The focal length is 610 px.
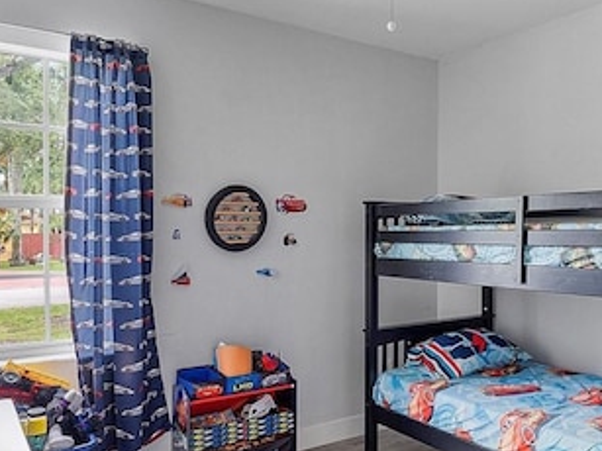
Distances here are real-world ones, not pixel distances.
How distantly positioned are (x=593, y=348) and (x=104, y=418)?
101 inches

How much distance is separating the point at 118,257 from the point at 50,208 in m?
0.43

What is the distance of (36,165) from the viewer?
10.1ft

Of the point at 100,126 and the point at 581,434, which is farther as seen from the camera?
the point at 100,126

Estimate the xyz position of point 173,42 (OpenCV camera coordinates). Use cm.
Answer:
(-65, -96, 330)

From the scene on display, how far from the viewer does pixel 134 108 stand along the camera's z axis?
10.0 feet

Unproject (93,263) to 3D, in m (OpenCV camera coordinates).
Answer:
(-0.96, 0.18, 2.96)

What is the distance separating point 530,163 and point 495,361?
3.98 feet

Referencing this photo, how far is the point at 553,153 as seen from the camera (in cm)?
346

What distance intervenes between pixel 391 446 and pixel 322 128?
201 cm

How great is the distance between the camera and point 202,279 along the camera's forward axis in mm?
3364

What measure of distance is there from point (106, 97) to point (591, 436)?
262 cm

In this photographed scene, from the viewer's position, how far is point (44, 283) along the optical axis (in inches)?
122

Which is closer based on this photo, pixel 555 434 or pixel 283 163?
pixel 555 434

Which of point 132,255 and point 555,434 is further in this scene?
point 132,255

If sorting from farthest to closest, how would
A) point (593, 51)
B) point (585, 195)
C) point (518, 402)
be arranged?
point (593, 51), point (518, 402), point (585, 195)

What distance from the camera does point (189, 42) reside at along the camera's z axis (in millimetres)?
3351

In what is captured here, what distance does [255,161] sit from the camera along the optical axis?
11.6 feet

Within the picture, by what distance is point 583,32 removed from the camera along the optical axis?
10.8 ft

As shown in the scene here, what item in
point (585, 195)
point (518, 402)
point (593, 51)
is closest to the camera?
point (585, 195)

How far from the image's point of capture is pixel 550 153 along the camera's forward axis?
11.4ft

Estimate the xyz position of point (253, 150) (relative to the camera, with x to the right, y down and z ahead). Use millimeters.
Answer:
(-253, -427, 3530)

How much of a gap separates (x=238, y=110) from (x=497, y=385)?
205 cm
